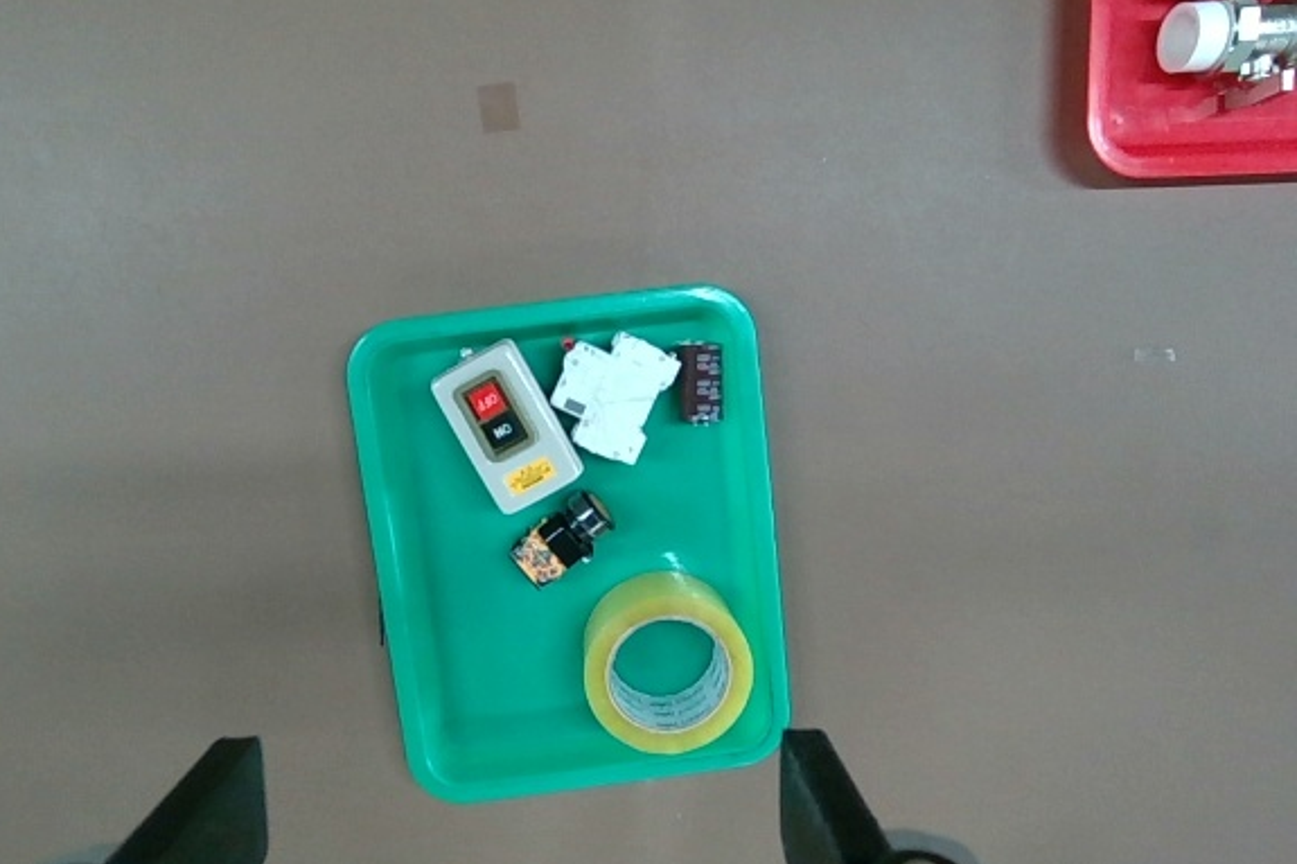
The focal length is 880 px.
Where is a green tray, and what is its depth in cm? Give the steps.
Position in the image: (488, 648)
Edge pixels: (545, 303), (605, 782)
Span in pixels = √((605 − 545)² + (782 − 303)²) = 483 px
Real span ≈ 33.1 cm
Depth = focal length × real span ÷ span in pixels = 880 × 33.1 ÷ 483 = 60.3 cm
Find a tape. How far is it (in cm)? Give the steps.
Position in the image: (682, 720)
Edge pixels: (668, 571), (668, 754)
Span in pixels = 754 − 571 = 183 px
Real span ≈ 12.0 cm
Depth = focal length × real span ÷ span in pixels = 880 × 12.0 ÷ 183 = 57.7 cm
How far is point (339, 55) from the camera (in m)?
0.54
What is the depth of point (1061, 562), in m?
0.61
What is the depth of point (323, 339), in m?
0.57
